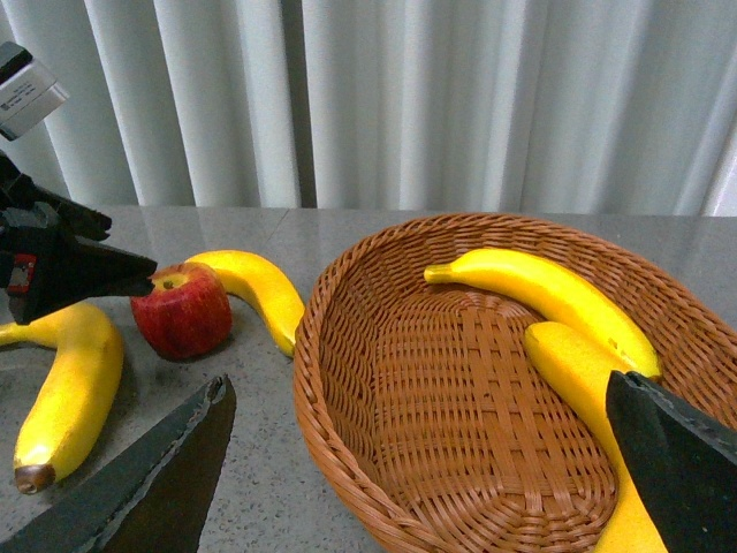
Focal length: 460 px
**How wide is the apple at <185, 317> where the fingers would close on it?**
Roughly 6.5 centimetres.

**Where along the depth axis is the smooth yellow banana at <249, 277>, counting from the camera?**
Roughly 38.7 centimetres.

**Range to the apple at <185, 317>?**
Roughly 32.4 centimetres.

